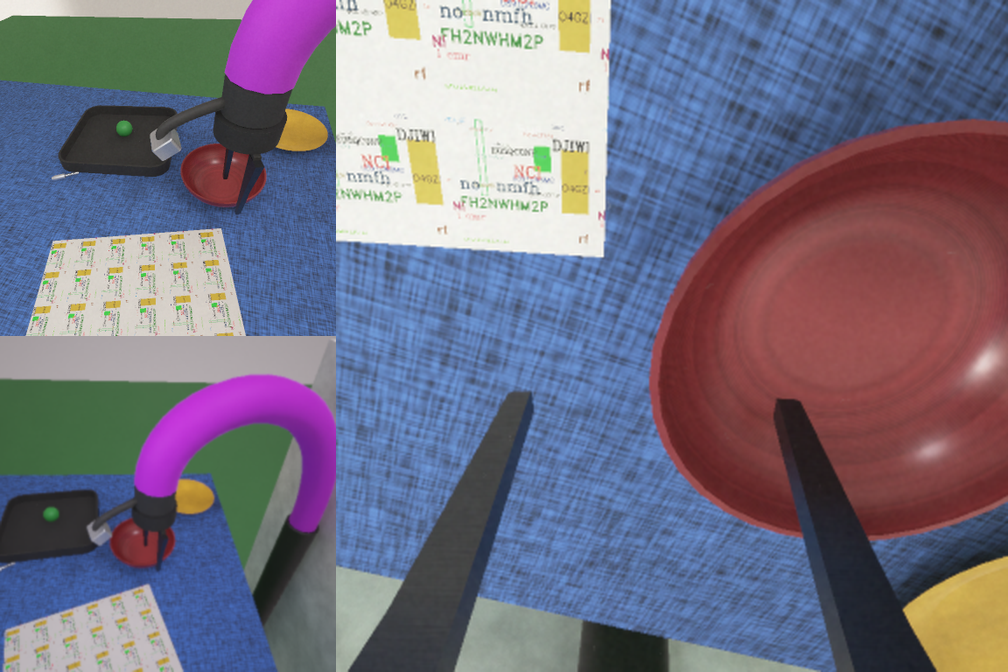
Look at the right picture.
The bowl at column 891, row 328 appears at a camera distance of 21cm.
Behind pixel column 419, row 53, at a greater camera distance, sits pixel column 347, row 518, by 11cm.
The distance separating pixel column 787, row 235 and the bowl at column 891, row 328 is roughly 6cm.
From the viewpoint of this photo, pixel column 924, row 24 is 16cm away.
